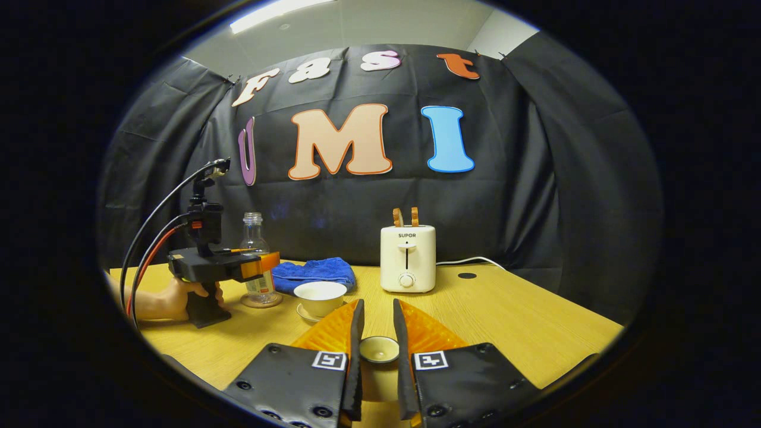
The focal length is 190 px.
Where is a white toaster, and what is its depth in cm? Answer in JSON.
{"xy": [408, 241], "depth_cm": 40.3}
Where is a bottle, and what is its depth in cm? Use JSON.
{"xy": [260, 287], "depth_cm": 30.1}
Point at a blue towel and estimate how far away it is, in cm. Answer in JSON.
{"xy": [331, 269], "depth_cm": 49.1}
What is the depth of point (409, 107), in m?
0.611
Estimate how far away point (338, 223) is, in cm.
67.2
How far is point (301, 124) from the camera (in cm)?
63.0
